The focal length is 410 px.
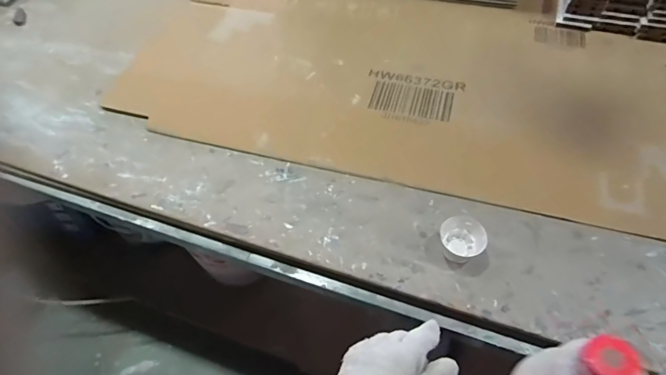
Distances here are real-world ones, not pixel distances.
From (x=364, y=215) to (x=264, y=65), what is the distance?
412mm

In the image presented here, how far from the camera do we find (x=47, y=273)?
3.987 feet

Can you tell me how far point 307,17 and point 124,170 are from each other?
20.90 inches

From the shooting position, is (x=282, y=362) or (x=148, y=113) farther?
(x=282, y=362)

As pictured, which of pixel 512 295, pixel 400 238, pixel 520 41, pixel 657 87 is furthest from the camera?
pixel 520 41

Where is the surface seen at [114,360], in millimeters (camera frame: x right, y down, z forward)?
(-690, 547, 1286)

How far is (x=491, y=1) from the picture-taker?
94.2 cm

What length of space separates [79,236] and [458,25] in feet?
4.06

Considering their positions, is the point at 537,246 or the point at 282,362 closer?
the point at 537,246

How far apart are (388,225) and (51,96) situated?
2.443 feet

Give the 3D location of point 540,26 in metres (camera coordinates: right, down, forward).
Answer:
(0.459, -0.355, 0.899)

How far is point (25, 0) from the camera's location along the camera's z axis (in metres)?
1.04

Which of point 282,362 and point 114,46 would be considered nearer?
point 114,46

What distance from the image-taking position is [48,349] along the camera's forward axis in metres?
1.28

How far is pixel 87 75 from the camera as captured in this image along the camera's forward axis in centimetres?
88.1

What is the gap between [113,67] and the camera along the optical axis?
889 mm

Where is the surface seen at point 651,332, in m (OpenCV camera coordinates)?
(0.421, 0.191, 0.538)

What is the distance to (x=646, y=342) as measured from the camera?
53.3cm

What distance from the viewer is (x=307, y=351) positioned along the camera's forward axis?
1138mm

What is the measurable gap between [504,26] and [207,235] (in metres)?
0.76

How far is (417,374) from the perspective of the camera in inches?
14.35

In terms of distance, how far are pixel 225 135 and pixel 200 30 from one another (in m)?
0.33

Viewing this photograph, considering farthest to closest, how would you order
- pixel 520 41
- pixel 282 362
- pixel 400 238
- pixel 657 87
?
pixel 282 362 → pixel 520 41 → pixel 657 87 → pixel 400 238
